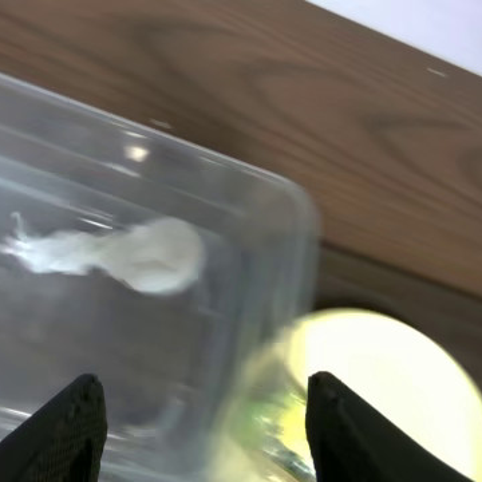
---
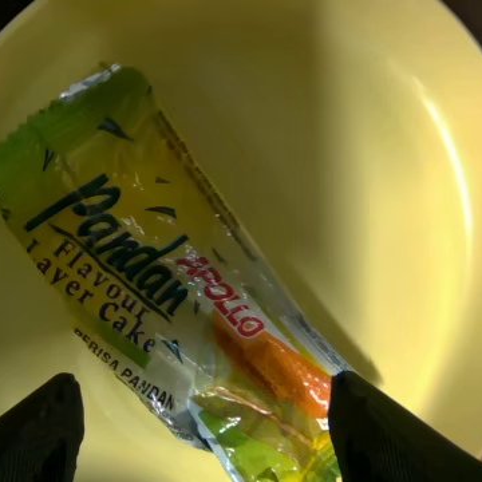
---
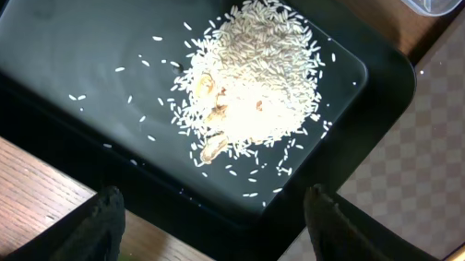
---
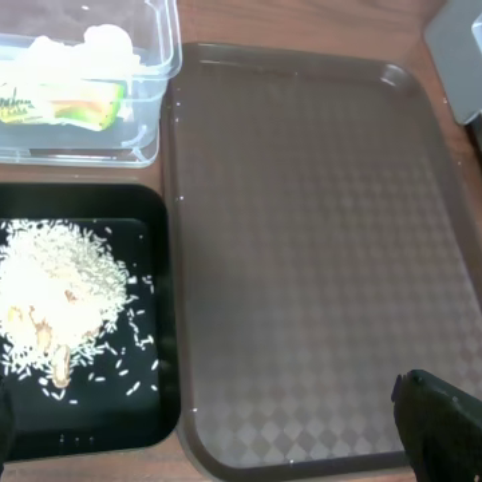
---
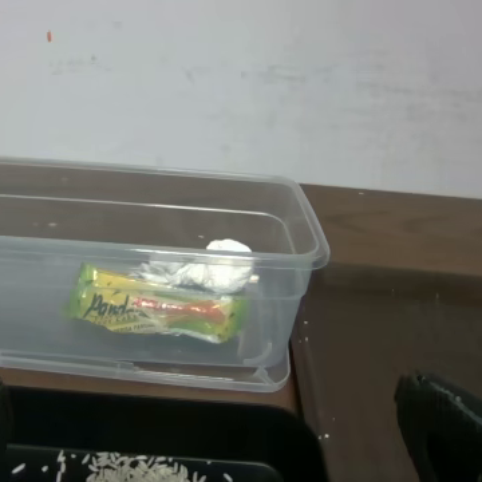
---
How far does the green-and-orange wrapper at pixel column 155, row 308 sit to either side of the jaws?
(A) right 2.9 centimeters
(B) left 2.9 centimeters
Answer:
(B)
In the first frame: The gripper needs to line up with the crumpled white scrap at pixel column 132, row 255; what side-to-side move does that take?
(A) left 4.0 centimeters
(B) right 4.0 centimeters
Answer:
(A)
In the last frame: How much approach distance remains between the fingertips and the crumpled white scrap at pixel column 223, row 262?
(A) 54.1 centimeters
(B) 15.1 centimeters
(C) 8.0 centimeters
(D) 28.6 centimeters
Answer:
(B)
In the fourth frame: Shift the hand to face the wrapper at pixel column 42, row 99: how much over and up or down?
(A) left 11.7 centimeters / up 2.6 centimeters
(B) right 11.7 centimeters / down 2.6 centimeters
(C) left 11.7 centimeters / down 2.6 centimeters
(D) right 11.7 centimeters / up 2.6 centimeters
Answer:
(A)
